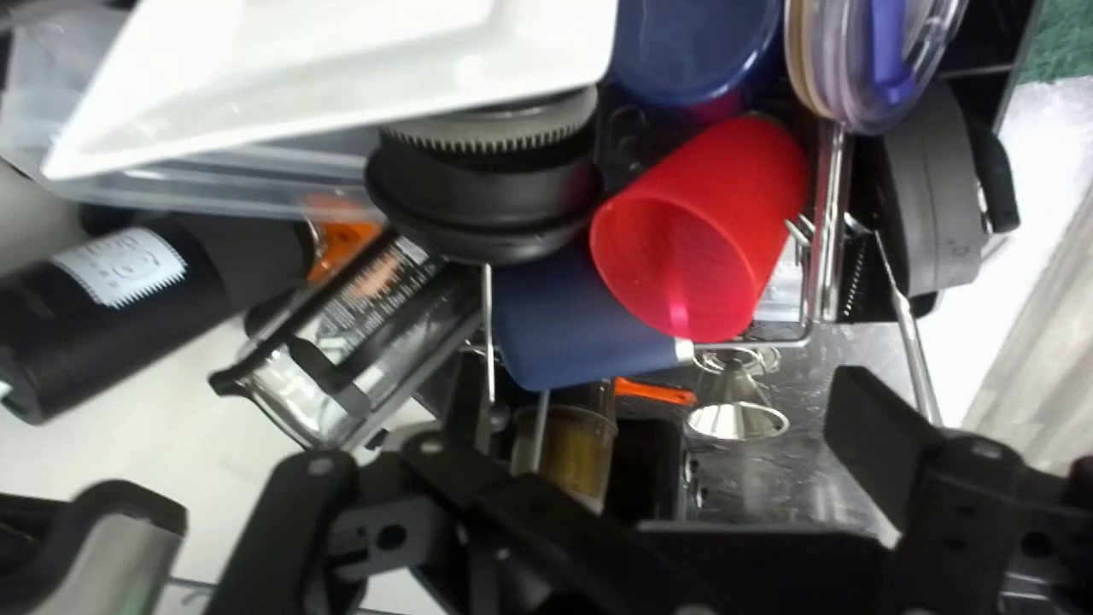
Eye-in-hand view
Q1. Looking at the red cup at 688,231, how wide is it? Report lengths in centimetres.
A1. To fit around the red cup at 688,231, the fingers should spread 6.9 cm.

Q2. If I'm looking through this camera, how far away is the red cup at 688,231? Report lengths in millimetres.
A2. The depth of the red cup at 688,231 is 286 mm.

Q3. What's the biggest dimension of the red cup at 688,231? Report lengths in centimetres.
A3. The maximum extent of the red cup at 688,231 is roughly 10.1 cm.

